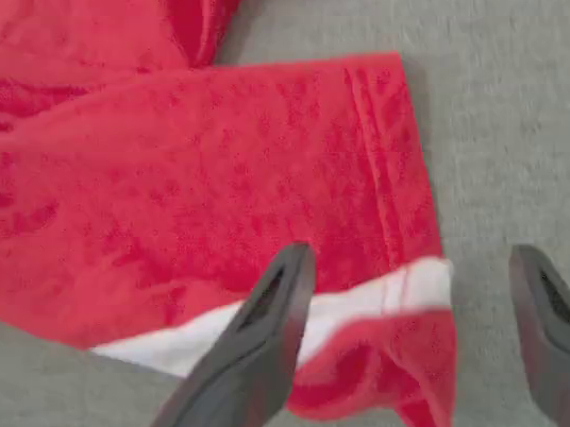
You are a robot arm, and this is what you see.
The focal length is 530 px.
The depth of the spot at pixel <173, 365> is 0.168 meters.
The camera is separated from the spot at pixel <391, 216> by 0.159 meters.
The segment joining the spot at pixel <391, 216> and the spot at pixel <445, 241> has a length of 0.018 meters.
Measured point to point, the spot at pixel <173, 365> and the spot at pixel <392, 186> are 0.084 meters apart.
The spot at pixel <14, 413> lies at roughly 0.216 meters from the camera.
